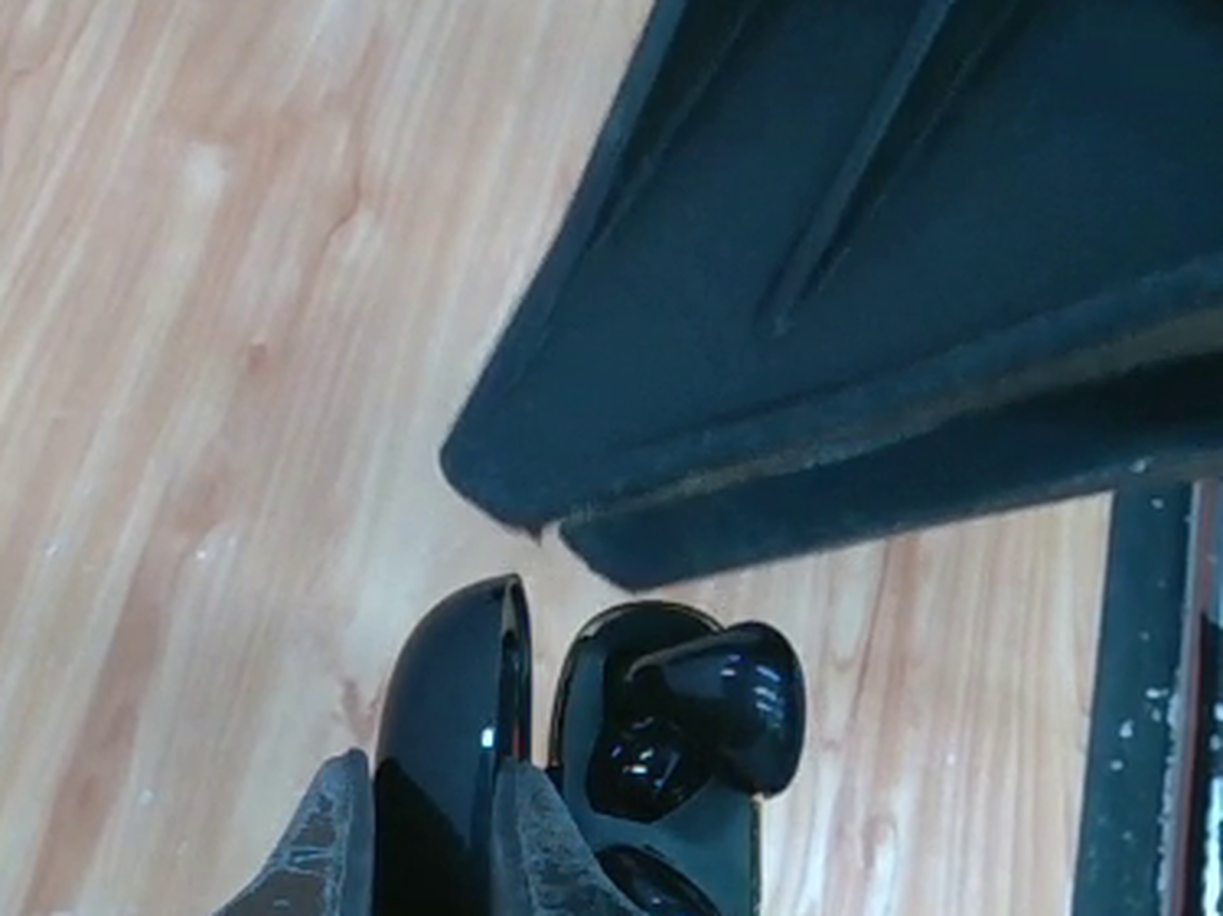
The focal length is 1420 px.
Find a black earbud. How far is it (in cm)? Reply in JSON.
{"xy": [709, 692], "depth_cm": 14.4}
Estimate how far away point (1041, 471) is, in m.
0.16
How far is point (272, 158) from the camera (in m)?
0.44
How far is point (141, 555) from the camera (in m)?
0.39
